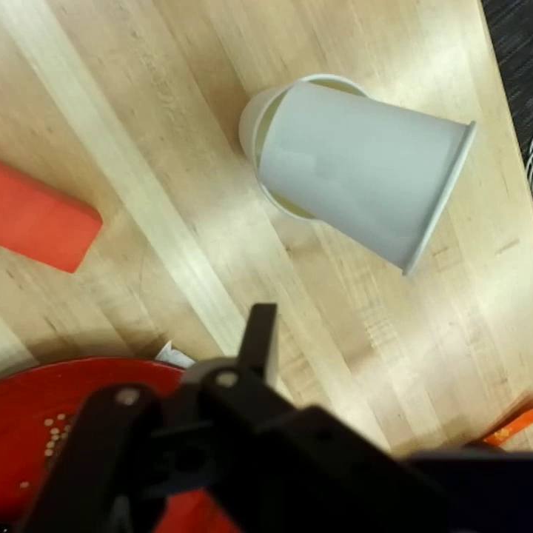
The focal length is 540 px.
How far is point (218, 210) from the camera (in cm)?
37.4
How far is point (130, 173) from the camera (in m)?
0.35
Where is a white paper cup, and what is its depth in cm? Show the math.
Position in the image: (363, 158)
Opposite edges: (269, 125), (447, 201)
Apparent size = sqrt((447 - 269)^2 + (201 - 125)^2) = 194 px
Physical size ≈ 9.3 cm
Distance from the camera = focal length * physical size / apparent size = 540 * 9.3 / 194 = 25.9 cm
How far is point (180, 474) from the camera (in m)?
0.11
